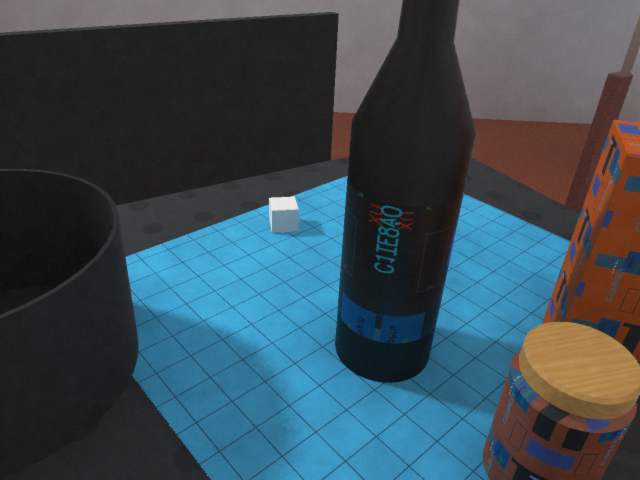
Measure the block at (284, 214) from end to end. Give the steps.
Actual size ≈ 3.7 cm
Edges: (284, 197), (284, 231)
Size in the image = 231 - 197 = 34 px
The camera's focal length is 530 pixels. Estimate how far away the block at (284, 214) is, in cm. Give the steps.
Depth = focal length * actual size / size in the image = 530 * 3.7 / 34 = 57.7 cm
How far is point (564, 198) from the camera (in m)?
2.658
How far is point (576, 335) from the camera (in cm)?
29.3
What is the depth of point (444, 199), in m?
0.316
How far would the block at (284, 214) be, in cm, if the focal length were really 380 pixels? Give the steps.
Depth = focal length * actual size / size in the image = 380 * 3.7 / 34 = 41.4 cm
